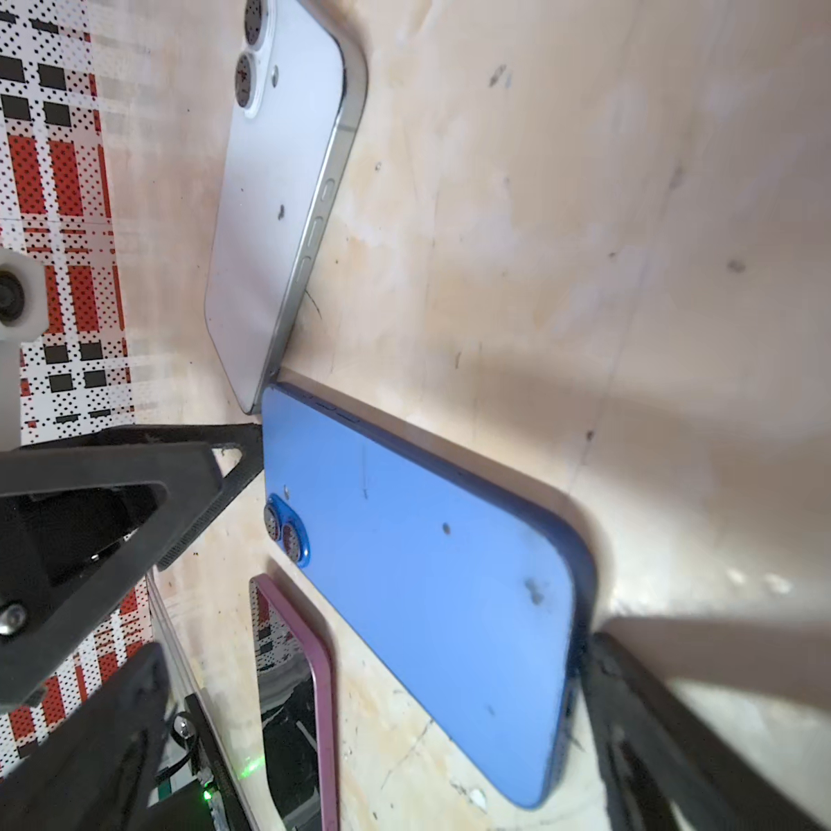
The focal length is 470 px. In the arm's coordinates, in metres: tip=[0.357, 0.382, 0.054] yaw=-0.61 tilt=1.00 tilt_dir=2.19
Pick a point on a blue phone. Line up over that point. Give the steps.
Blue phone: at (453, 573)
Where the gripper would land: (476, 611)
Gap right in the picture ≈ -0.007 m
Gap up in the picture ≈ 0.007 m
Picture right, in the arm's axes = (cos(yaw), sin(yaw)) = (cos(-0.61), sin(-0.61)) = (0.820, -0.573)
Picture up, in the arm's axes = (-sin(yaw), cos(yaw)) = (0.573, 0.820)
Move = gap right × picture right + gap up × picture up = -0.007 × (0.820, -0.573) + 0.007 × (0.573, 0.820) = (-0.002, 0.010) m
Goal = tip + move = (0.357, 0.382) + (-0.002, 0.010) = (0.355, 0.392) m
Length of the move = √((-0.002)² + 0.010²) = 0.010 m
Lined up to begin with (within 0.02 m)? 0.010 < 0.02, so yes
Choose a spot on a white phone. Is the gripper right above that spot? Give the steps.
White phone: at (300, 73)
Where the gripper would land: (476, 611)
Gap right in the picture ≈ -0.068 m
Gap up in the picture ≈ 0.133 m
Picture right, in the arm's axes = (cos(yaw), sin(yaw)) = (cos(-0.61), sin(-0.61)) = (0.820, -0.573)
Picture up, in the arm's axes = (-sin(yaw), cos(yaw)) = (0.573, 0.820)
Move = gap right × picture right + gap up × picture up = -0.068 × (0.820, -0.573) + 0.133 × (0.573, 0.820) = (0.020, 0.148) m
Goal = tip + move = (0.357, 0.382) + (0.020, 0.148) = (0.377, 0.530) m
Length of the move = √(0.020² + 0.148²) = 0.149 m
Lined up (within 0.02 m)? 0.149 ≥ 0.02, so no
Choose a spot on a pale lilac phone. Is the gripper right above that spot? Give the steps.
Pale lilac phone: at (291, 656)
Where the gripper would land: (476, 611)
Gap right in the picture ≈ -0.102 m
Gap up in the picture ≈ -0.074 m
Picture right, in the arm's axes = (cos(yaw), sin(yaw)) = (cos(-0.61), sin(-0.61)) = (0.820, -0.573)
Picture up, in the arm's axes = (-sin(yaw), cos(yaw)) = (0.573, 0.820)
Move = gap right × picture right + gap up × picture up = -0.102 × (0.820, -0.573) + (-0.074) × (0.573, 0.820) = (-0.126, -0.002) m
Goal = tip + move = (0.357, 0.382) + (-0.126, -0.002) = (0.231, 0.380) m
Length of the move = √((-0.126)² + (-0.002)²) = 0.126 m
Lined up (within 0.02 m)? 0.126 ≥ 0.02, so no
